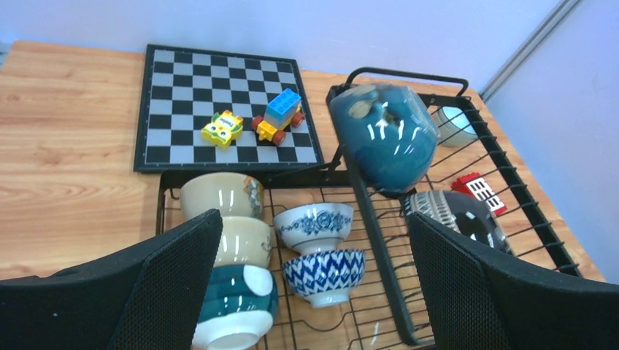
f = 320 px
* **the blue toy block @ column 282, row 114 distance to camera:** 54 cm.
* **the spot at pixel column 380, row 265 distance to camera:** 25 cm.
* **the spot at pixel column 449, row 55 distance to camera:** 83 cm.
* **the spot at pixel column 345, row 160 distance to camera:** 30 cm.
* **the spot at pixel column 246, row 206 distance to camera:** 40 cm.
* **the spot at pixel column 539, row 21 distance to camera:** 79 cm.
